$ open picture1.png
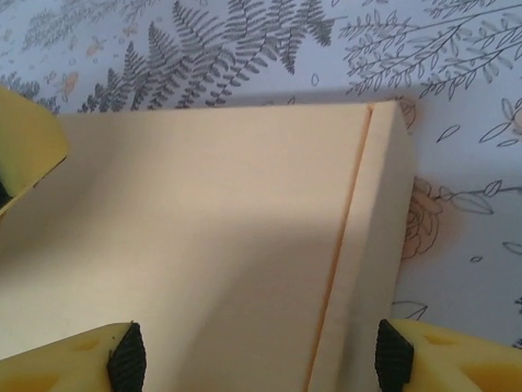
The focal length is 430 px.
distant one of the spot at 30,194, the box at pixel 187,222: the spot at 30,194
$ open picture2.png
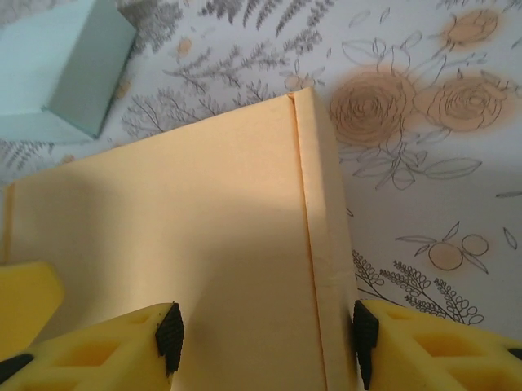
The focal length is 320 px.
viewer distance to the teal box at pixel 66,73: 8.8 in
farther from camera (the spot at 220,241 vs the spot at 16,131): the spot at 16,131
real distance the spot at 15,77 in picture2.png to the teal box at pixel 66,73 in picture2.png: 2.8 in
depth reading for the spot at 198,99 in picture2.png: 8.4 in
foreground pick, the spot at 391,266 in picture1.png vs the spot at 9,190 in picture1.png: the spot at 9,190 in picture1.png
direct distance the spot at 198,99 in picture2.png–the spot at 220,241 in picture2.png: 5.6 in
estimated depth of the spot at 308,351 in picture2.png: 3.3 in
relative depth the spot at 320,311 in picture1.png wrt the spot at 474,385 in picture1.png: 1.2 in
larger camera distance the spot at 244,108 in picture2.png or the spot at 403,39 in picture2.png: the spot at 403,39 in picture2.png
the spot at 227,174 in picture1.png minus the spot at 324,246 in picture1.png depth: 0.8 in
